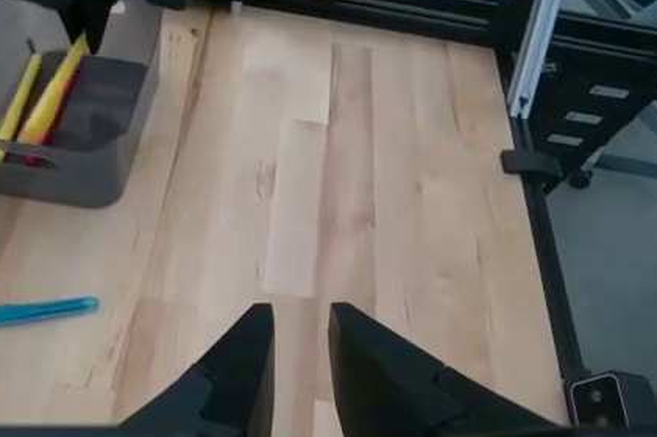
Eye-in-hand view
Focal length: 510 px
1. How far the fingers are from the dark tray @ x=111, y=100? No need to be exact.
43 cm
